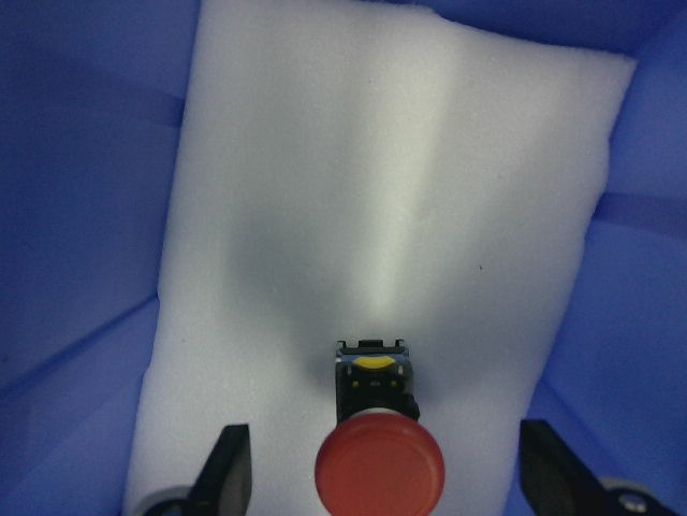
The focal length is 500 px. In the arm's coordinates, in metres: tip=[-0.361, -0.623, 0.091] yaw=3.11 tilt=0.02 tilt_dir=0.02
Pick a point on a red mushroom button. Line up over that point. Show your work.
Red mushroom button: at (378, 468)
Where the gripper would land: (382, 437)
Gap right in the image ≈ -0.002 m
Gap up in the image ≈ -0.002 m
Image right, in the arm's axes = (cos(yaw), sin(yaw)) = (cos(3.11), sin(3.11)) = (-1.000, 0.032)
Image up, in the arm's axes = (-sin(yaw), cos(yaw)) = (-0.032, -1.000)
Move = gap right · image right + gap up · image up = -0.002 · (-1.000, 0.032) + (-0.002) · (-0.032, -1.000) = (0.002, 0.002) m
Target = tip + move = (-0.361, -0.623) + (0.002, 0.002) = (-0.359, -0.621) m
Distance to move = √(0.002² + 0.002²) = 0.003 m
Already lined up (within 0.02 m)? 0.003 < 0.02, so yes
